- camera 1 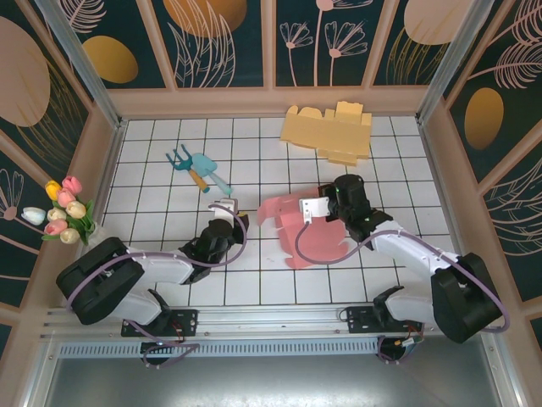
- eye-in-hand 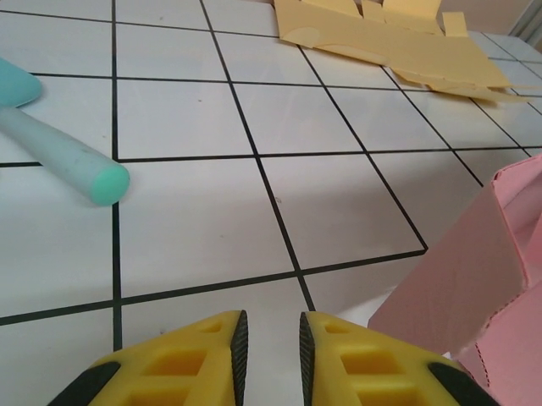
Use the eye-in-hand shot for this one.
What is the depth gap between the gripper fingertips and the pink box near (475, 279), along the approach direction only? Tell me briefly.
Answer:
Roughly 6 mm ahead of the tips.
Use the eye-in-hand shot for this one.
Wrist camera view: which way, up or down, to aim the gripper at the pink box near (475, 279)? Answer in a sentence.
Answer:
The answer is up.
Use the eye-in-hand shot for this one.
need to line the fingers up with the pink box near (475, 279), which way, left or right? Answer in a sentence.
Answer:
Pretty sure it's right.
